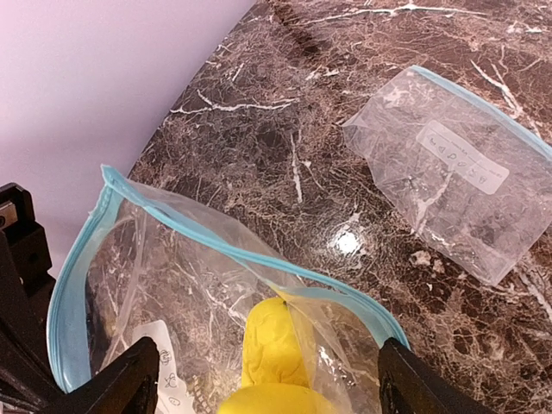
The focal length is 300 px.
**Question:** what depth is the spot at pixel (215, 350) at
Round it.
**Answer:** 10 in

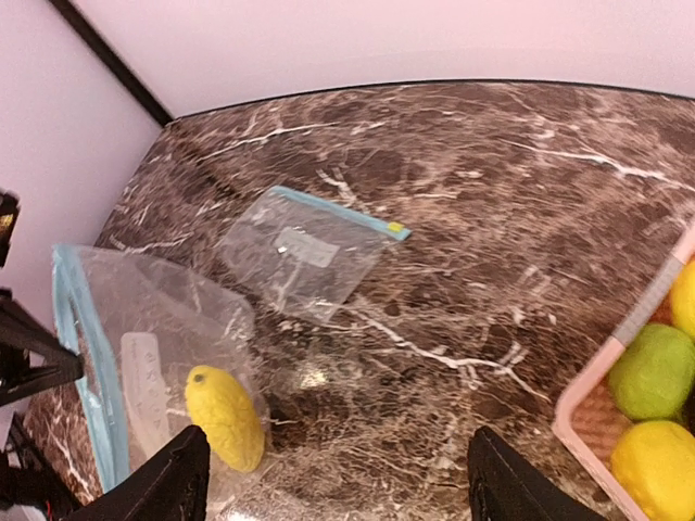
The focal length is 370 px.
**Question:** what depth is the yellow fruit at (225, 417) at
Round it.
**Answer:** 10 in

